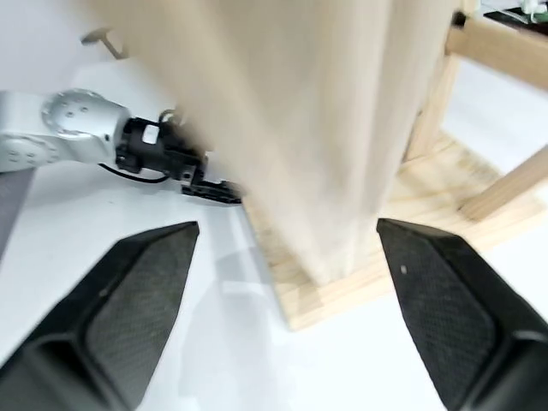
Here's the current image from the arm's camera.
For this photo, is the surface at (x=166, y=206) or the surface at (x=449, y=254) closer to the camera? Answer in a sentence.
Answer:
The surface at (x=449, y=254) is closest.
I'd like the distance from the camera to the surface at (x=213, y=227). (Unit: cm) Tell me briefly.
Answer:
Roughly 28 centimeters.
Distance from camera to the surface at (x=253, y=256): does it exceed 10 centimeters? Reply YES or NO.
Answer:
YES
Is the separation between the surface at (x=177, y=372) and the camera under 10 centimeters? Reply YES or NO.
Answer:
NO
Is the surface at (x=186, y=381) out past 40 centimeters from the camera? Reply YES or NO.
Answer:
NO
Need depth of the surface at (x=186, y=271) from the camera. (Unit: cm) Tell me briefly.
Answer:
9 centimeters or so.
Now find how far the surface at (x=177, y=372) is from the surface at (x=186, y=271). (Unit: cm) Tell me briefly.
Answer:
roughly 16 centimeters
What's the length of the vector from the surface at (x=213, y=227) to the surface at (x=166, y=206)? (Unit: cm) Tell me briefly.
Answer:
About 7 centimeters, straight-line.
